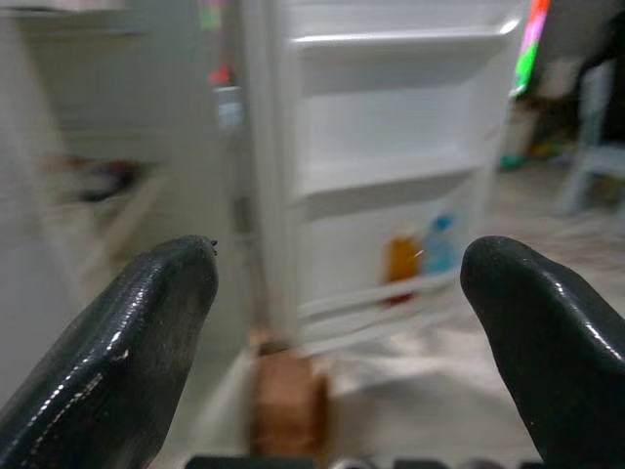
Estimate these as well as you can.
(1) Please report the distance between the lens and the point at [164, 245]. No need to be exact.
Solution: 9 centimetres.
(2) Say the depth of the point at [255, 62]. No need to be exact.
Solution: 50 centimetres.
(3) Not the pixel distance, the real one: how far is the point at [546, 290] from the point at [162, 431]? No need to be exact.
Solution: 8 centimetres.
